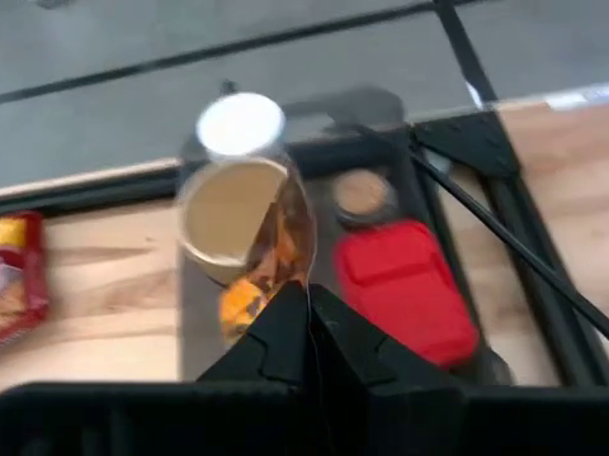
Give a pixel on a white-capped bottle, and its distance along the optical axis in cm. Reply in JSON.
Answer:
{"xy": [239, 126], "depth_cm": 22.0}

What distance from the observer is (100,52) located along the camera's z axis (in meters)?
1.979

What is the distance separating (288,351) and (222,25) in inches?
85.83

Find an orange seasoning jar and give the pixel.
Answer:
(264,247)

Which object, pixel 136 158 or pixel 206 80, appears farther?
pixel 206 80

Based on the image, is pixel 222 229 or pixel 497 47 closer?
pixel 222 229

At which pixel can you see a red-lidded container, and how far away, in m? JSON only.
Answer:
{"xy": [406, 290], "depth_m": 0.194}

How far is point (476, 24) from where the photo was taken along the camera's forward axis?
5.780 ft

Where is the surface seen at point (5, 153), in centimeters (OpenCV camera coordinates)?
(-131.0, -32.6, 168.7)

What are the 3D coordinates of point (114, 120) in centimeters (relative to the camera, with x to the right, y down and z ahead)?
(-81.7, -46.1, 170.5)

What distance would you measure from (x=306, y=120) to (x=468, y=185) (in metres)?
0.126

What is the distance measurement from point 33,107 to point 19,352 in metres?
1.991

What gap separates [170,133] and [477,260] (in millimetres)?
1541

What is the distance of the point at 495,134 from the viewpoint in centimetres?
31.0

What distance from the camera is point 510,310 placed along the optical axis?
10.62 inches

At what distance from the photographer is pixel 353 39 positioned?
1795mm

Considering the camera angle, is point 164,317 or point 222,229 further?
point 164,317

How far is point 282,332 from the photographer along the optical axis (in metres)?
0.075

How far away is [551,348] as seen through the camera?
251mm

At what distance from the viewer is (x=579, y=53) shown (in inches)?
63.46
